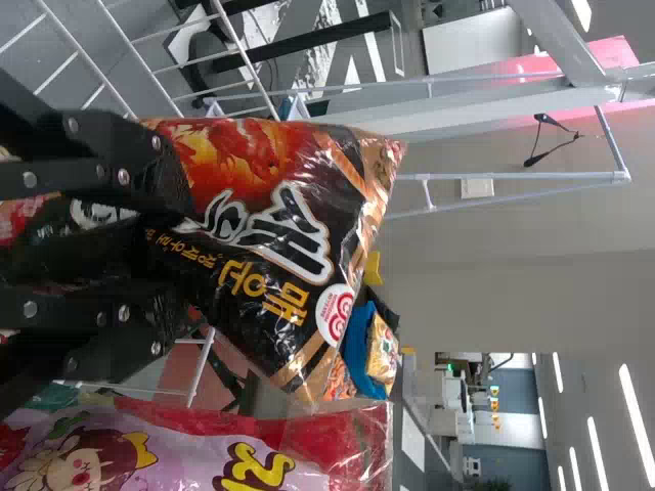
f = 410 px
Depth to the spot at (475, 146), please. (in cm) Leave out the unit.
165.3
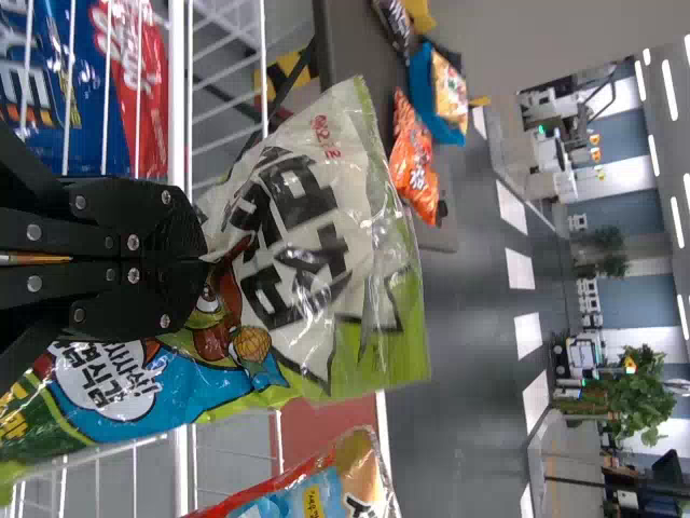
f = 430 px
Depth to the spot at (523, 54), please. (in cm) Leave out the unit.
163.6
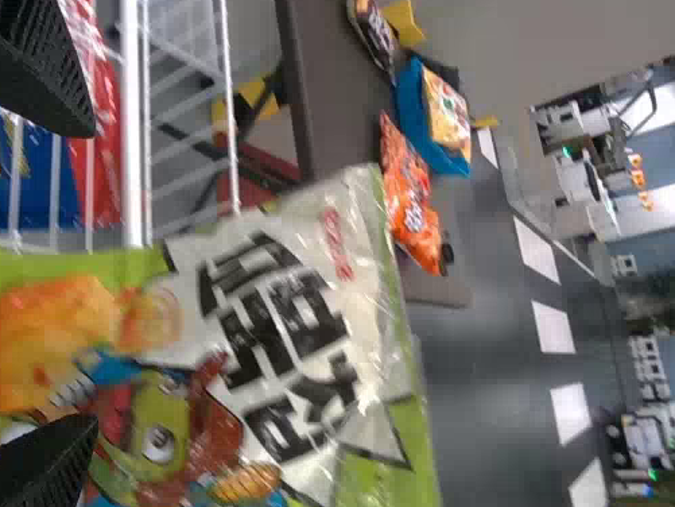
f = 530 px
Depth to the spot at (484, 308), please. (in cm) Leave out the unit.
413.7
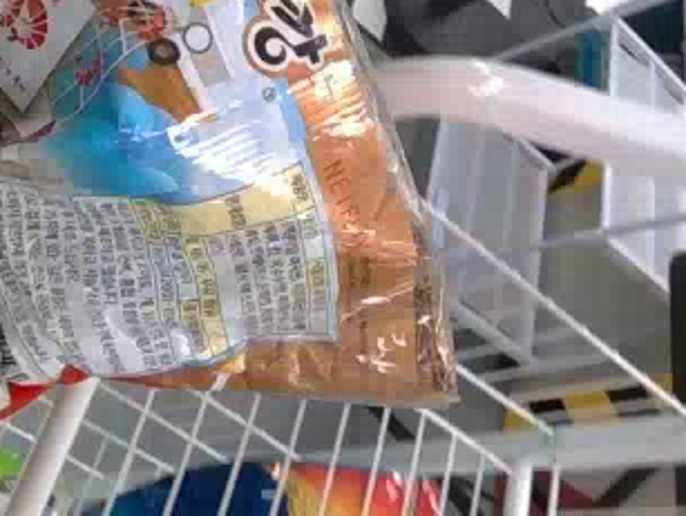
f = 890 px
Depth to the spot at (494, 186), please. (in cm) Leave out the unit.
204.3
